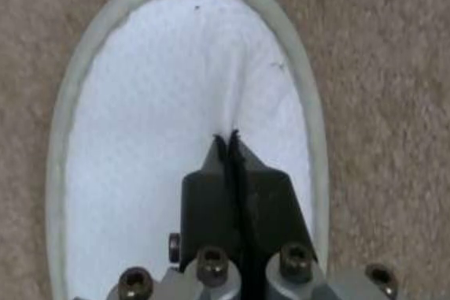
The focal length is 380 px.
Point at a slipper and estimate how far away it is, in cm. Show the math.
Position in the image: (192, 56)
Opposite edges: (48, 149), (320, 105)
Span in pixels = √((320 - 48)² + (149 - 105)²) = 276 px
True span ≈ 11.4 cm
Depth = focal length · true span / span in pixels = 380 · 11.4 / 276 = 15.7 cm
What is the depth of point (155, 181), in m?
0.158
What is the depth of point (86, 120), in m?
0.154
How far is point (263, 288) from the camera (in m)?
0.099
